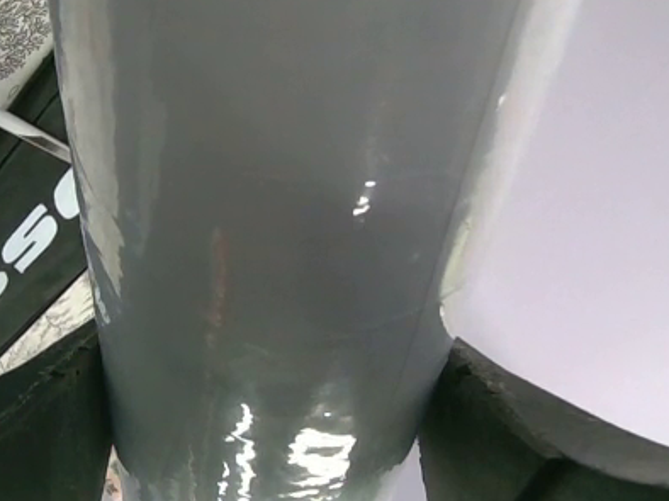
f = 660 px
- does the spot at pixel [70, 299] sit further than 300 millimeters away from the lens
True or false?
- True.
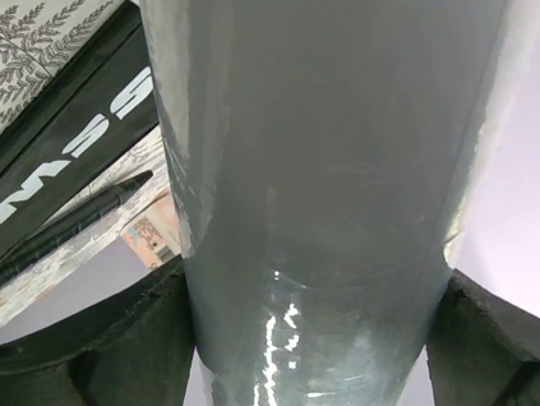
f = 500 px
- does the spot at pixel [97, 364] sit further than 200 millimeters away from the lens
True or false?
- False.
